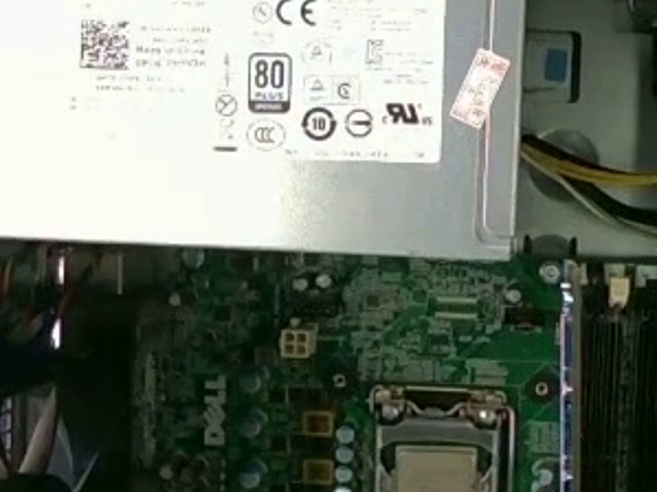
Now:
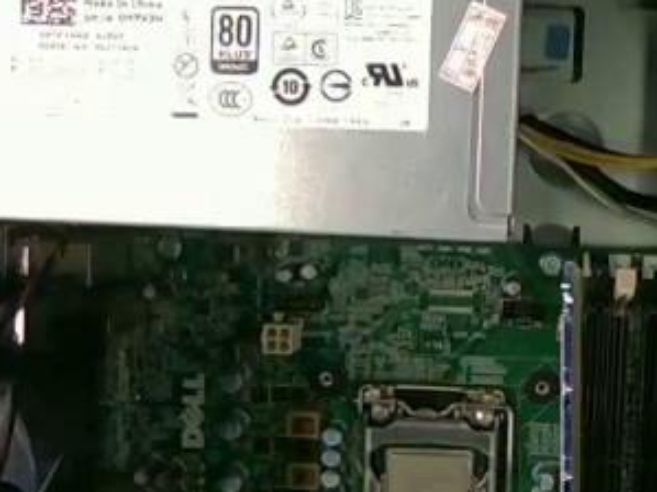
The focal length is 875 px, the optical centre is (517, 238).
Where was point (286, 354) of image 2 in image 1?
[302, 357]
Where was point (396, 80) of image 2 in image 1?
[412, 118]
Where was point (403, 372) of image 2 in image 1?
[412, 374]
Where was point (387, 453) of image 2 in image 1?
[397, 450]
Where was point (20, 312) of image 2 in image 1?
[58, 319]
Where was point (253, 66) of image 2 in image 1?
[286, 106]
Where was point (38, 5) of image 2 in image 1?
[95, 51]
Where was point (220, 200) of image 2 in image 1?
[256, 224]
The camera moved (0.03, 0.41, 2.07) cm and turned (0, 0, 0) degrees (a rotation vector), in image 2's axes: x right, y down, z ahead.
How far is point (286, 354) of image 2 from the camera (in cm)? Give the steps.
In image 1: (302, 357)
Lens distortion: small
Without the rotation = (302, 357) rotated by (0, 0, 0) degrees = (302, 357)
Shift in x = 302 - 286 = 16 px
Pixels from centre = 302 - 517 = -215 px
Depth = (focal length * move right - pixels from centre * move ahead) / shift = (875 * 0.03 - (-215) * 2.07) / 16 = (26.25 - (-445.05)) / 16 = 471.3 / 16 = 29.5 cm
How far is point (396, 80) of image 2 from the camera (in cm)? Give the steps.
In image 1: (412, 118)
Lens distortion: small
Without the rotation = (412, 118) rotated by (0, 0, 0) degrees = (412, 118)
Shift in y = 118 - 80 = 38 px
Pixels from centre = 118 - 238 = -120 px
Depth = (focal length * move down - pixels from centre * move ahead) / shift = (875 * 0.41 - (-120) * 2.07) / 38 = (358.75 - (-248.4)) / 38 = 607.15 / 38 = 16.0 cm
